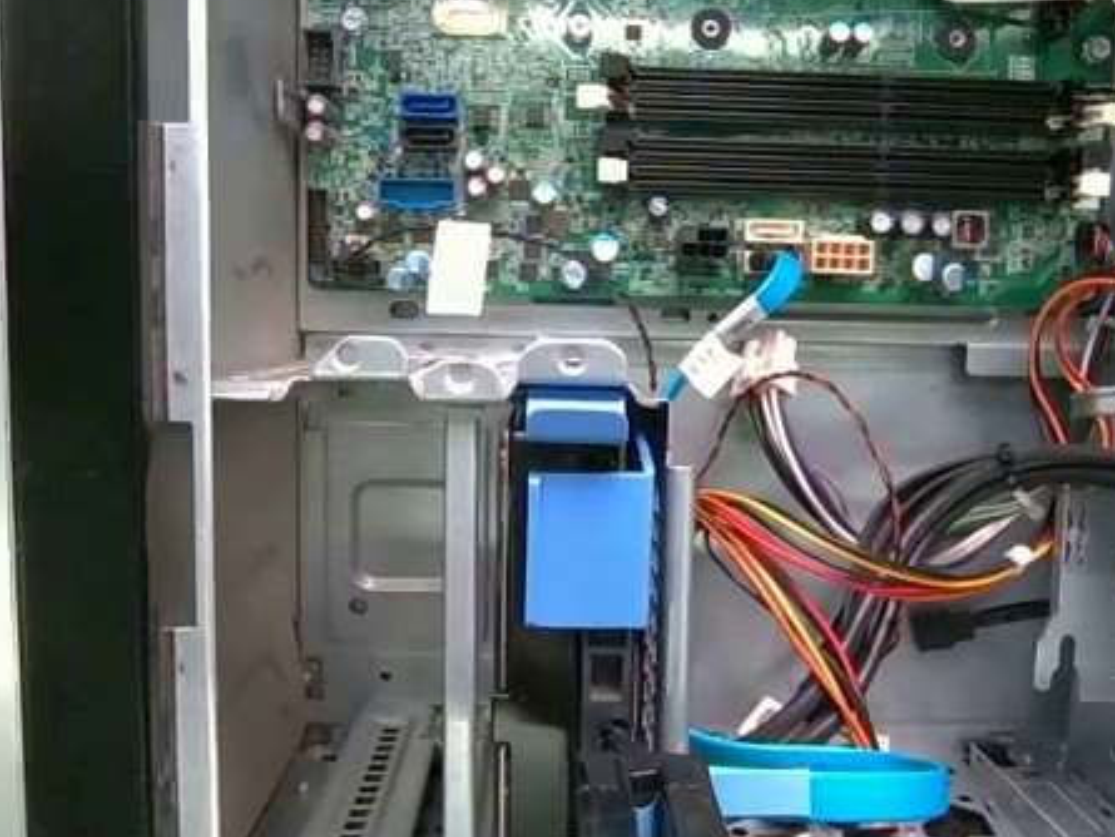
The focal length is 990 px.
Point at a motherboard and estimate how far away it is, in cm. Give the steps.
Position in the image: (647, 38)
Endpoints: (306, 55), (1111, 55)
Apparent size = 1111 − 306 = 805 px
Actual size ≈ 24.3 cm
Distance from the camera = focal length × actual size / apparent size = 990 × 24.3 / 805 = 29.9 cm
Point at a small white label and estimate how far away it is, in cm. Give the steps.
Position in the image: (457, 281)
Endpoints: (454, 314), (463, 222)
Apparent size = √((463 − 454)² + (314 − 222)²) = 92 px
Actual size ≈ 2.4 cm
Distance from the camera = focal length × actual size / apparent size = 990 × 2.4 / 92 = 25.8 cm
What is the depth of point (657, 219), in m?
0.299
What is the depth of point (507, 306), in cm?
30.5
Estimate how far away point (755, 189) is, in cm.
29.8
